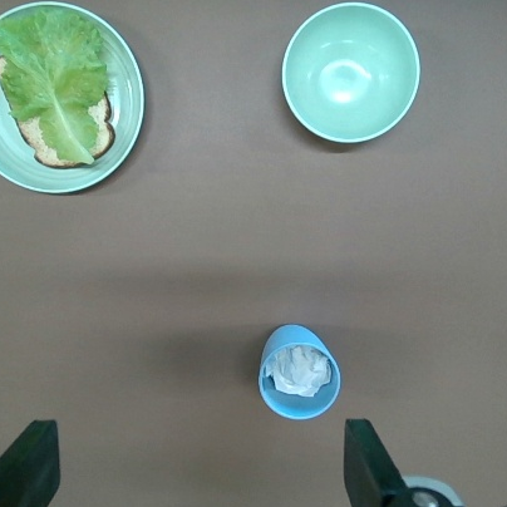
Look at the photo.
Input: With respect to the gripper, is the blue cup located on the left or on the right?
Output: right
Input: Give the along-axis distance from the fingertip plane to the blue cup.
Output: approx. 31.5 centimeters
